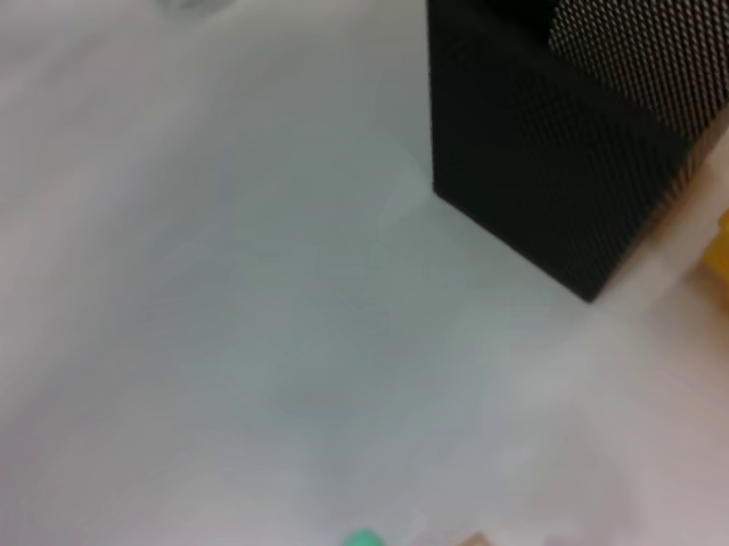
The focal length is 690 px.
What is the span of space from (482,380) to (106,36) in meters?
0.22

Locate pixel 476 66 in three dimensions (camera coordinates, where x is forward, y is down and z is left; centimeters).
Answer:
(17.4, -5.2, -2.6)

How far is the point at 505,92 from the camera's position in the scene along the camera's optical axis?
174mm

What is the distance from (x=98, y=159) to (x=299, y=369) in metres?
0.12

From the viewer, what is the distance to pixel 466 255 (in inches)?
9.93

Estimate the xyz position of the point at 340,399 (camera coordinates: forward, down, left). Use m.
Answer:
(0.239, 0.043, 0.011)

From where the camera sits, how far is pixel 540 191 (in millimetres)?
203

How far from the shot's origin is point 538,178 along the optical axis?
0.20 meters

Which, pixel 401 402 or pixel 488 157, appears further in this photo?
pixel 401 402

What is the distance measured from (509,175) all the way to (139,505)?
16.2 centimetres

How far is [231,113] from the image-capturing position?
0.28m

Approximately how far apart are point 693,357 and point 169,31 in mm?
245

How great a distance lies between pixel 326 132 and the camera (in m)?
0.28

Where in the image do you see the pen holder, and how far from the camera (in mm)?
(548,147), 181 mm

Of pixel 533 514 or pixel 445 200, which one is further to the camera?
pixel 445 200

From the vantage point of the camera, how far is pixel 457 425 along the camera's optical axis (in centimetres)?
23.2

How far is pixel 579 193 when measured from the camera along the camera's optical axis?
18.8 cm
